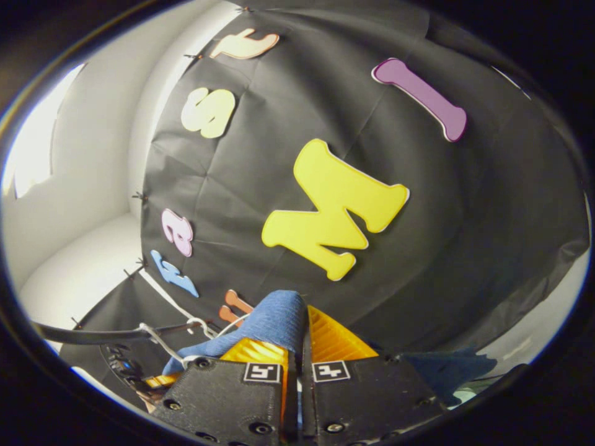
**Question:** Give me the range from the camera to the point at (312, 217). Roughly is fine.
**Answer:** 51 cm.

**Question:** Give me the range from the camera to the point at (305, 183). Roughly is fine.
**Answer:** 49 cm.

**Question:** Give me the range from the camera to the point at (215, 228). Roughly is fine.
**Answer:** 65 cm.

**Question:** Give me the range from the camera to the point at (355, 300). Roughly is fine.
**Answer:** 56 cm.

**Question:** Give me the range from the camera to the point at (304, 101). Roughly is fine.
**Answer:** 42 cm.

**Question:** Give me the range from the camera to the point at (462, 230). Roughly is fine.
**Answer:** 41 cm.

